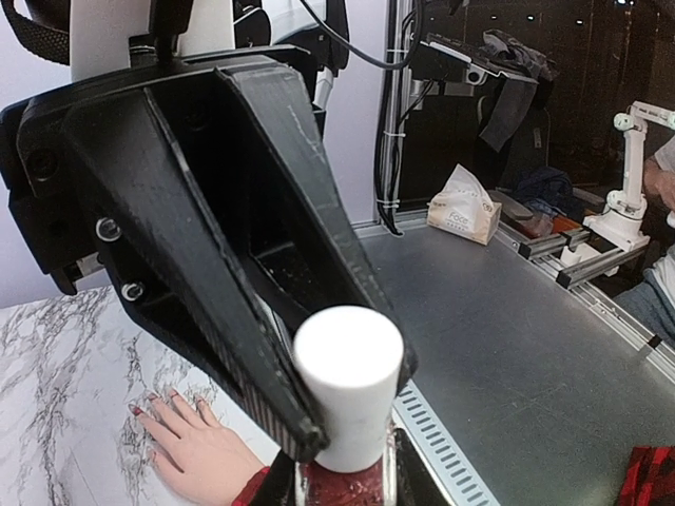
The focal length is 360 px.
Operator: Quick one: the point at <370, 94> or the point at <562, 44>, which is farther out from the camera?
Robot: The point at <562, 44> is more distant.
Operator: Estimate the distance between the camera and the point at <508, 169>. Give it in inches.
Robot: That's 53 inches.
Operator: What depth would a depth sensor at the camera report for the point at <103, 305>, in inches?
Robot: Roughly 20 inches from the viewpoint.
Operator: The point at <370, 94> is how far from the point at <294, 57>, in inches?
Robot: ~23 inches
Operator: Estimate how far the point at <562, 44> lies from the point at <508, 169> in the physical scene. Give it in inches.
Robot: Around 83 inches.
Operator: Which would the camera see as farther away: the point at <151, 241> or the point at <294, 57>?
Robot: The point at <294, 57>, I'd say.
Operator: From this vantage point, how far off is the point at <628, 430>, in inches?
Robot: It's roughly 12 inches from the lens.
